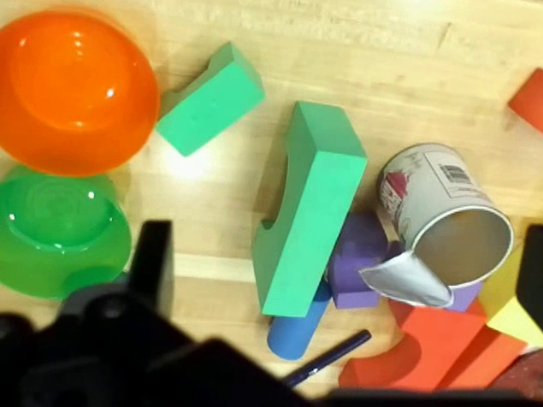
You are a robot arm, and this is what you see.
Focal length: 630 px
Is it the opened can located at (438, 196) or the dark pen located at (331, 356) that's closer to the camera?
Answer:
The opened can
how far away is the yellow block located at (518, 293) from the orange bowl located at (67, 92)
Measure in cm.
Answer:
33.7 centimeters
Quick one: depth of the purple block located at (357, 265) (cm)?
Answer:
48.2 centimeters
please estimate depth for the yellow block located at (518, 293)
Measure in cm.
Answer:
16.3 centimeters
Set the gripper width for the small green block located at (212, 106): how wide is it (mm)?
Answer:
39 millimeters
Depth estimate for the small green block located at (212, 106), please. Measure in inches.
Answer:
16.5 inches
